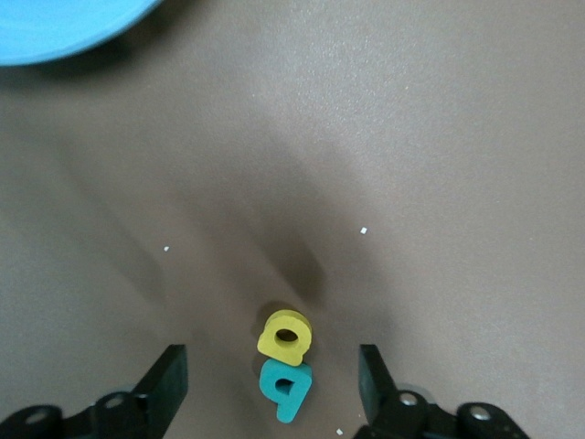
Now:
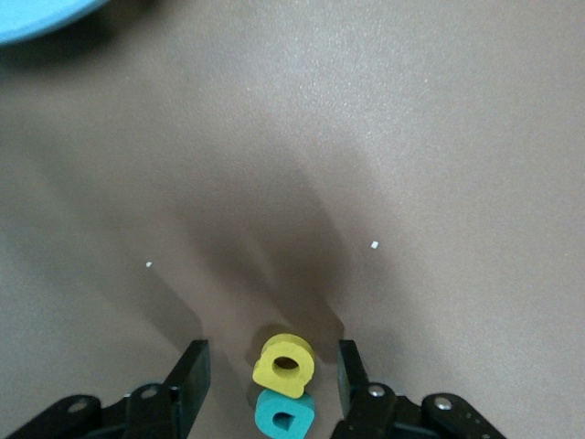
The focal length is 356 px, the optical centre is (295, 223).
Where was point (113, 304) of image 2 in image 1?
[135, 283]
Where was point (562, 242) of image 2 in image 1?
[527, 228]
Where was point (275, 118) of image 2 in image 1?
[277, 120]
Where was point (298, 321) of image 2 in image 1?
[297, 298]
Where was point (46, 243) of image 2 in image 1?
[76, 230]
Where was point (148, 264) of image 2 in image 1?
[166, 248]
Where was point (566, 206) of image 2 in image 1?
[530, 196]
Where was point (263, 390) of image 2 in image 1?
[267, 359]
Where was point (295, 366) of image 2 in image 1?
[295, 337]
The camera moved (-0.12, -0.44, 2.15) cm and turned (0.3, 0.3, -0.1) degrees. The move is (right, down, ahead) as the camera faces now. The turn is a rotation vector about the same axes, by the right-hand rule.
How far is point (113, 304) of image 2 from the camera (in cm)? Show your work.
Match in image 1: (135, 283)
Lens distortion: small
With the camera's turn undone = (135, 283) rotated by (-0.3, -0.3, 0.1) degrees = (133, 285)
Parallax in x = 133 - 113 = 20 px
Pixels from centre = 133 - 295 = -162 px
Depth = (focal length * move right - pixels from centre * move ahead) / parallax = (356 * (-0.12) - (-162) * 2.15) / 20 = (-42.72 - (-348.3)) / 20 = 305.58 / 20 = 15.3 cm
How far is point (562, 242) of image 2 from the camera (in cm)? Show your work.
Match in image 1: (527, 228)
Lens distortion: small
With the camera's turn undone = (527, 228) rotated by (-0.3, -0.3, 0.1) degrees = (524, 230)
Parallax in x = 524 - 562 = -38 px
Pixels from centre = 524 - 295 = 229 px
Depth = (focal length * move right - pixels from centre * move ahead) / parallax = (356 * (-0.12) - 229 * 2.15) / (-38) = (-42.72 - 492.35) / (-38) = -535.07 / (-38) = 14.1 cm
